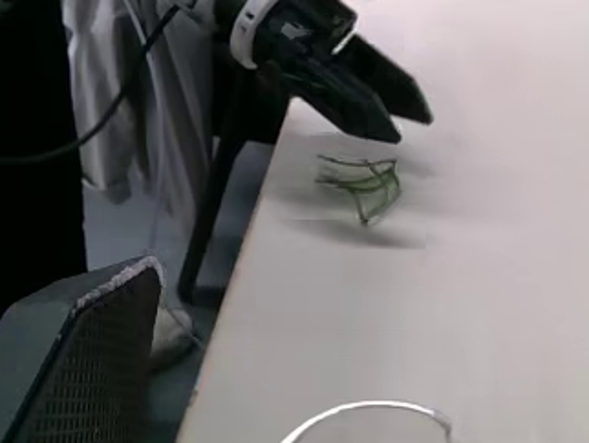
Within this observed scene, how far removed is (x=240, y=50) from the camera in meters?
0.434

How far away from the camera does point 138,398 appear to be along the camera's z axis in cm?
8.9

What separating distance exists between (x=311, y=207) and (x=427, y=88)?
148mm

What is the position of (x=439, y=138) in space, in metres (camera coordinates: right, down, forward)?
(0.098, -0.056, 0.477)

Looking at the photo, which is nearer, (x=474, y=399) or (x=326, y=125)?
(x=474, y=399)

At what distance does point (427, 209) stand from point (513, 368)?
0.395 feet

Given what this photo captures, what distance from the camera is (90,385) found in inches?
2.96

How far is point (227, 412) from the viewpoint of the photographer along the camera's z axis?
340mm

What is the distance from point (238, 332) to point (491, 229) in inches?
6.20

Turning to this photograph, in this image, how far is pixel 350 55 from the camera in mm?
441

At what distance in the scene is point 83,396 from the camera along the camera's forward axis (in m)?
0.074

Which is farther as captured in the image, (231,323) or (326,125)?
(326,125)

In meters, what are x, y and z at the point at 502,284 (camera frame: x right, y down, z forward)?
(0.113, 0.034, 0.383)

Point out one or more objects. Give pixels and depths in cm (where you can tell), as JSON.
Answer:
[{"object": "clear bowl", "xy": [359, 412]}, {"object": "stems", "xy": [363, 182], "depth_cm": 45.0}]

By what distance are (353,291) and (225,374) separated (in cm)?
8.2

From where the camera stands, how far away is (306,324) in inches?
14.77

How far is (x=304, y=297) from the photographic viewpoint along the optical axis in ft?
1.277
